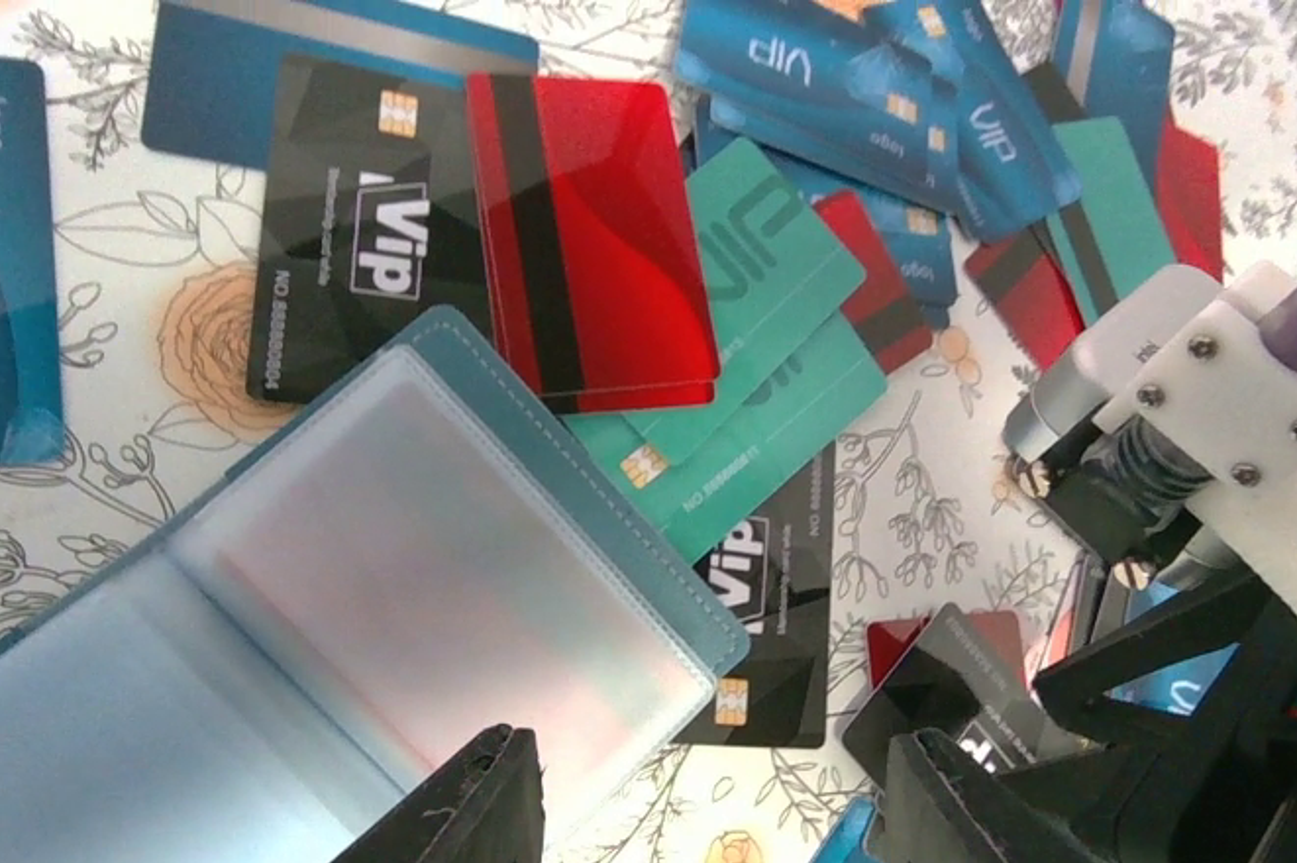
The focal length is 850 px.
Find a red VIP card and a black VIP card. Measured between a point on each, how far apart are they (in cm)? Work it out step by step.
Red VIP card: pixel (591, 246), depth ~ 21.5 cm
Black VIP card: pixel (371, 253), depth ~ 19.5 cm
Offset in the image plane ~ 4.9 cm
Depth offset = 21.5 - 19.5 = 2.0 cm
Total distance = sqrt(offset in the image plane**2 + depth offset**2) = sqrt(4.9**2 + 2.0**2) = 5.3 cm
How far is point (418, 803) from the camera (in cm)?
7.2
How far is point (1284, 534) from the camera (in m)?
0.118
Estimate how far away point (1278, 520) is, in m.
0.118
